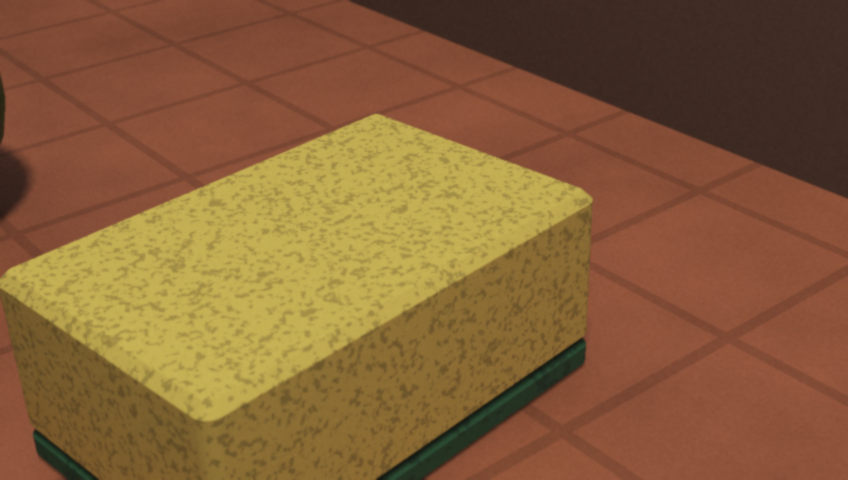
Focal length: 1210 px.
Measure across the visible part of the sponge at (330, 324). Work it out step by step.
Actual size ≈ 11.4 cm
Opposite edges: (36, 449), (591, 214)
Size in pixels = √((591 - 36)² + (449 - 214)²) = 603 px
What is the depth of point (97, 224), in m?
0.312
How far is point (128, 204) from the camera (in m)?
0.321
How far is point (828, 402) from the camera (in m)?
0.238
